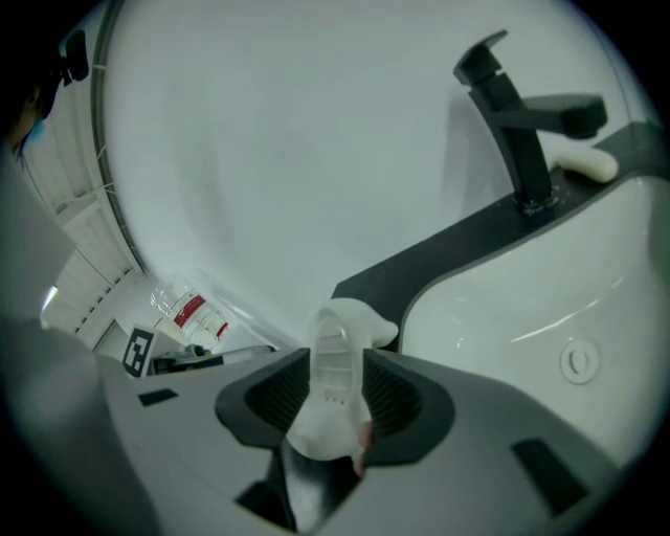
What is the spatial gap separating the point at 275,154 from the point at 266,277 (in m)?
0.361

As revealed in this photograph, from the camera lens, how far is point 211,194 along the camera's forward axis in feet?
1.073

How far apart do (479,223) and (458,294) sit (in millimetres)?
116

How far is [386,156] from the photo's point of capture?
0.190 meters

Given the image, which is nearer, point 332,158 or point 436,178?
point 436,178

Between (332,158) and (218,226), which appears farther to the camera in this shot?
(218,226)

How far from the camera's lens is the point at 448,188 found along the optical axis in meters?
0.187

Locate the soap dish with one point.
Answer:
[332,367]

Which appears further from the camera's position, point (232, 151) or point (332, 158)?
point (232, 151)

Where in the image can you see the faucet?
[518, 116]

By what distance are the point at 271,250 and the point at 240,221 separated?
0.367 feet

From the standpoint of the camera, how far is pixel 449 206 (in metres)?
0.202

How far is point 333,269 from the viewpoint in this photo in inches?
14.36

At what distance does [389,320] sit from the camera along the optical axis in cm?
19.6

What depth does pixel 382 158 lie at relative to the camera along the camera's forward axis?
19.3 centimetres

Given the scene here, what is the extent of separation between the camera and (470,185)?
0.171 meters

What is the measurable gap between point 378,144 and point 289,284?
0.406m

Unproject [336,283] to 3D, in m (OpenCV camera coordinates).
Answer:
(0.000, 0.037, 0.392)

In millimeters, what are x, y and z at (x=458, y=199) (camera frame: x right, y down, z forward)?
(181, -103, 190)
